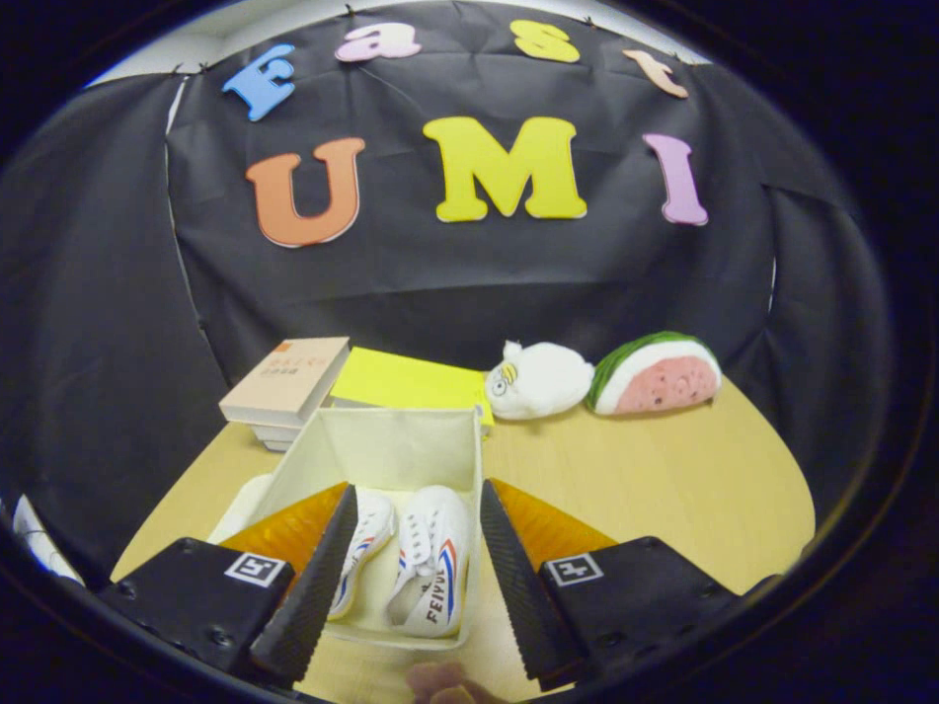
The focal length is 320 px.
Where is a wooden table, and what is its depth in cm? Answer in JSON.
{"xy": [651, 497], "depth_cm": 31.4}
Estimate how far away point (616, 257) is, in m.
0.628
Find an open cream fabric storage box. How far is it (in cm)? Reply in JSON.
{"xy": [384, 442], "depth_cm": 35.3}
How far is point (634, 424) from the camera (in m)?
0.469
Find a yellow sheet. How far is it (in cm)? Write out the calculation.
Pixel: (409, 380)
Edges: (341, 372), (486, 399)
Span in pixels = sqrt((486 - 341)^2 + (399 - 372)^2) = 147 px
Actual span ≈ 25.3 cm
Distance = focal length * actual span / span in pixels = 320 * 25.3 / 147 = 55.1 cm
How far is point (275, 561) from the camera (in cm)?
6.9
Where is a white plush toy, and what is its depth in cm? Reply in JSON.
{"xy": [539, 380], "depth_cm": 48.2}
